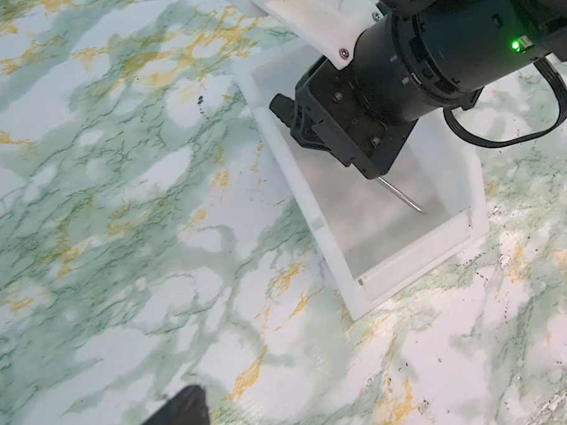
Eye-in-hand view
[request] When you look at this photo, can you tell me which of the two, the surface at x=288, y=380 or the surface at x=221, y=93, is positioned farther away from the camera that took it?
[reply] the surface at x=221, y=93
[request] Does the surface at x=11, y=59 appear closer to the camera than the surface at x=454, y=323 in this picture?
[reply] no
[request] How far do you reckon the surface at x=33, y=334 is from the surface at x=454, y=323, in metres? Round it.
[reply] 0.29m
[request] The surface at x=0, y=362 is how far from the surface at x=288, y=380, in metres? Round it.
[reply] 0.19m
